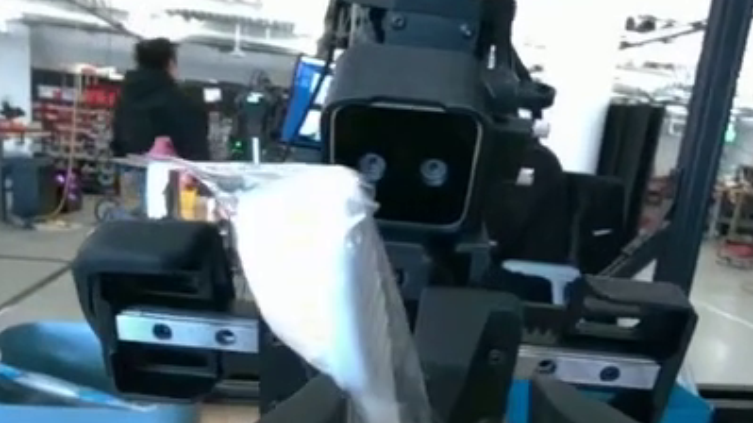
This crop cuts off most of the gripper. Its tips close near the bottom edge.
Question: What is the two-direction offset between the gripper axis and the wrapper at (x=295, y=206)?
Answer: left by 2.5 centimetres; up by 3.5 centimetres

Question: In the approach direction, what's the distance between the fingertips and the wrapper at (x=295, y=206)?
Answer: 0.7 centimetres

